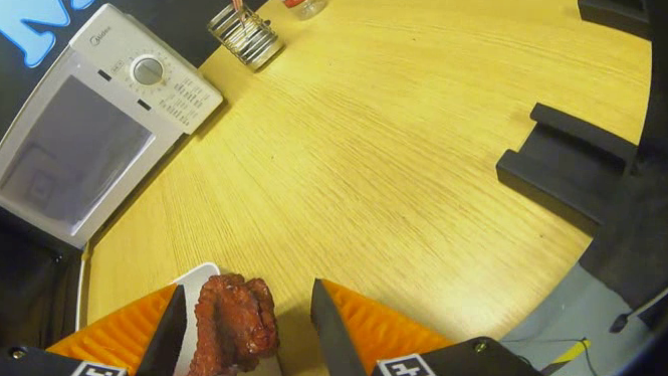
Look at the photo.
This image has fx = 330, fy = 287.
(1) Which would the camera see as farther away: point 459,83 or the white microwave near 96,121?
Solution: white microwave near 96,121
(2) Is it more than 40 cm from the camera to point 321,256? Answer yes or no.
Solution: no
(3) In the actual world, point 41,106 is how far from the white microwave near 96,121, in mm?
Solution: 85
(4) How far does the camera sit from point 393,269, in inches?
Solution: 7.7
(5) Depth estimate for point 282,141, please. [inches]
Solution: 12.6
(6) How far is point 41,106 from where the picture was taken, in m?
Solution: 0.286
